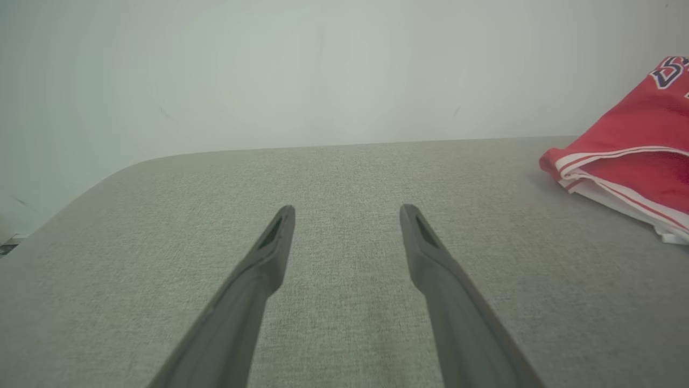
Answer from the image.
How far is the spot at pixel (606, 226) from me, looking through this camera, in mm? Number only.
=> 215
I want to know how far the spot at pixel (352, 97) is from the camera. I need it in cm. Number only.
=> 52.2
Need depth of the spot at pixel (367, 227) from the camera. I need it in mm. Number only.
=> 221
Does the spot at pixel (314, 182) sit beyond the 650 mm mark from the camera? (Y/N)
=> N
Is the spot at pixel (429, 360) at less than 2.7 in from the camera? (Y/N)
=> N
